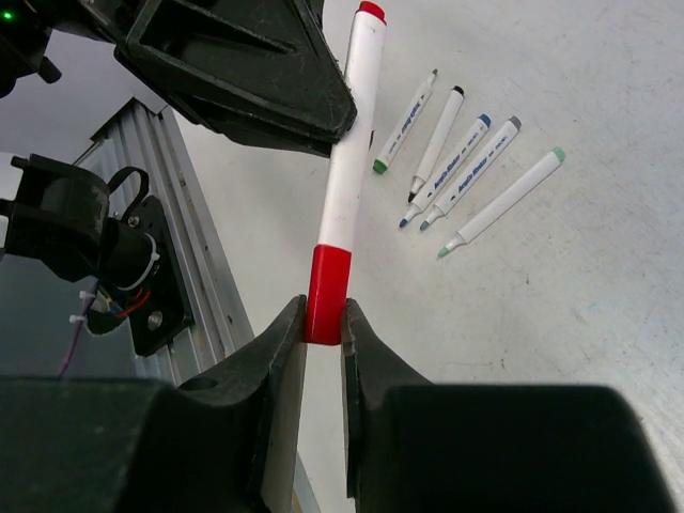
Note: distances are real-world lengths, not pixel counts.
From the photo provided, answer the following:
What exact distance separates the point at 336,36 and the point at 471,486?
1.725 feet

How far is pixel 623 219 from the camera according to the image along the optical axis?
0.26 metres

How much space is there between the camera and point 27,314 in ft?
1.80

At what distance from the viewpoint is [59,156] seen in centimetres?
64.5

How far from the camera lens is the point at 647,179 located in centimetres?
26.7

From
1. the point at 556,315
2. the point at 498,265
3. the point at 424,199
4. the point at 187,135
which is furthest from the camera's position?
the point at 187,135

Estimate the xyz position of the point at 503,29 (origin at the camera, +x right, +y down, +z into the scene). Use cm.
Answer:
(14.4, -20.7, 36.8)

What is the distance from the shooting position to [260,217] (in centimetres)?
41.7

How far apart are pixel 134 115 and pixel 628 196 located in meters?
0.65

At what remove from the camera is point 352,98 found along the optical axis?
5.27 inches

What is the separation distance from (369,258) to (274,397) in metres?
0.26

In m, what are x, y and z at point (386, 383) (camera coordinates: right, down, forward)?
(0.008, 0.022, 0.078)

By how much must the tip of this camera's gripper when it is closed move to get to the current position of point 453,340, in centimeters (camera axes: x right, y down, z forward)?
(8.2, 3.6, 13.4)

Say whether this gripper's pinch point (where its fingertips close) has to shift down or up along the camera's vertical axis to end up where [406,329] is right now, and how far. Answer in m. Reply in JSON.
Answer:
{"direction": "down", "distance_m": 0.032}

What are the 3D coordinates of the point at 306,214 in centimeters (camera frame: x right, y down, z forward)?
(-3.4, -4.5, 39.1)

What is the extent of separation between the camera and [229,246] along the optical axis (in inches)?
16.62

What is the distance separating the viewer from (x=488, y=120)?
1.087 feet

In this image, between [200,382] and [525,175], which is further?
[525,175]

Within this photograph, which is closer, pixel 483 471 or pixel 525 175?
pixel 483 471

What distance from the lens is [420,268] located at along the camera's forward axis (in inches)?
12.42

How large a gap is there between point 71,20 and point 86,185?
0.631 ft

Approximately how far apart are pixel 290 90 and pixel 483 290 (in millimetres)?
203

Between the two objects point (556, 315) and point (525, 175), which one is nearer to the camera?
point (556, 315)

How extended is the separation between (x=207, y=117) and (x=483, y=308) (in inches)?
8.17

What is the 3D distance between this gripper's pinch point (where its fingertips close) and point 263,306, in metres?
0.23

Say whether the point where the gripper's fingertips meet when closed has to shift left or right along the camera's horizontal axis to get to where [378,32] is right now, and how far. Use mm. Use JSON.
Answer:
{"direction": "right", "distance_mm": 19}

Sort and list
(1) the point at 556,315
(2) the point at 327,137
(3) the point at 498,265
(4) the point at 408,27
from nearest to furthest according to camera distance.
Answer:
(2) the point at 327,137, (1) the point at 556,315, (3) the point at 498,265, (4) the point at 408,27
